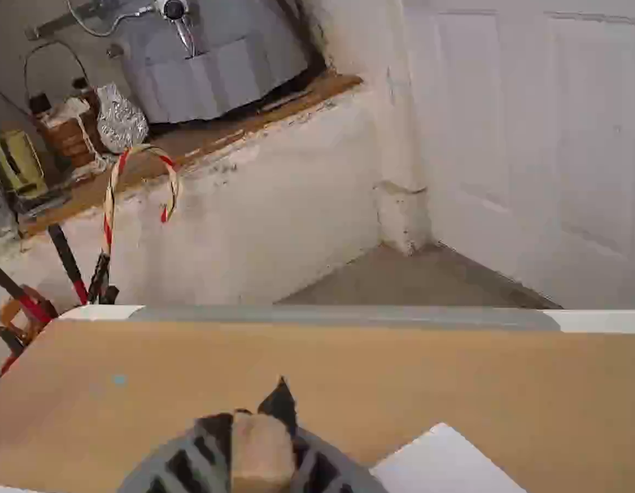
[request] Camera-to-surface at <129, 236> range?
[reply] Its depth is about 4.8 feet.
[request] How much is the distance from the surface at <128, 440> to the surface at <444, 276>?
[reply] My estimate is 4.9 feet.
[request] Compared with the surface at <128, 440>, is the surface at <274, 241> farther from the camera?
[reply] yes
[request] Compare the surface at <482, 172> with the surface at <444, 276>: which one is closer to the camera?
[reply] Looks like the surface at <482, 172>.
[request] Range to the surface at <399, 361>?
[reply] It's roughly 1.4 feet from the lens.
